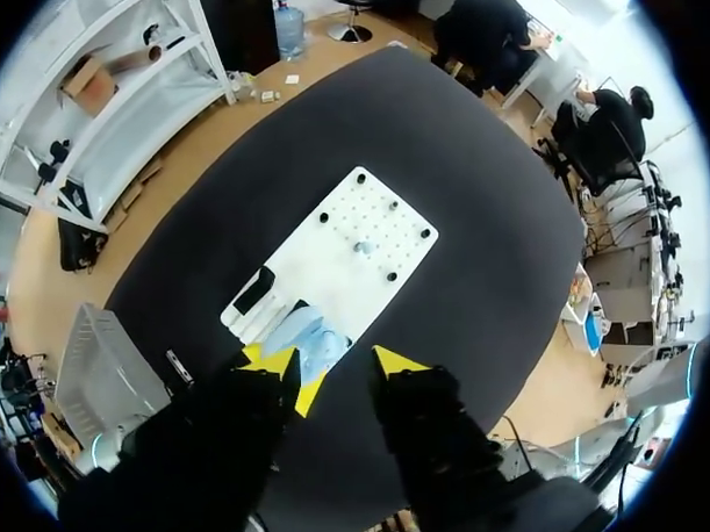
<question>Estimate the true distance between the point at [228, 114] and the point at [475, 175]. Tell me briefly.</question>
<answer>Roughly 1405 mm in a straight line.</answer>
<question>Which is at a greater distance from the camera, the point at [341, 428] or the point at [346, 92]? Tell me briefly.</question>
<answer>The point at [346, 92] lies farther out.</answer>
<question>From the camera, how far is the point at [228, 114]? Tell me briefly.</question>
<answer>Looks like 1104 mm.</answer>
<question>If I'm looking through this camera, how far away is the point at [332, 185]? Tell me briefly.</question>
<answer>Depth: 342 mm.</answer>
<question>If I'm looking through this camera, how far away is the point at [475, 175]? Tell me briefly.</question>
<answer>Depth: 382 mm.</answer>
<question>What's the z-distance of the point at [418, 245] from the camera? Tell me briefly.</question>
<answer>Looks like 343 mm.</answer>
